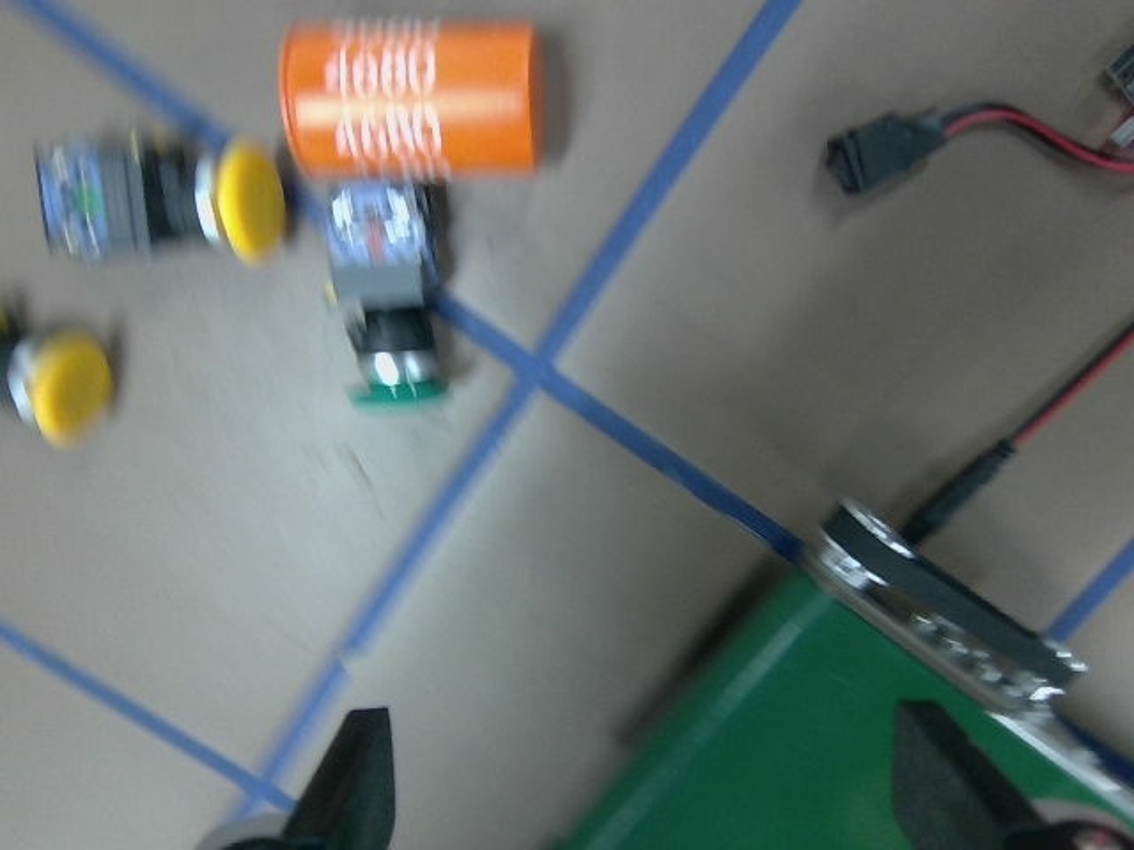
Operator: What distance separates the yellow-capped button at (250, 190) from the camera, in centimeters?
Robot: ~28.9 centimeters
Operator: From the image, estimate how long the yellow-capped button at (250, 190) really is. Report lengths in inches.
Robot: ~1.6 inches
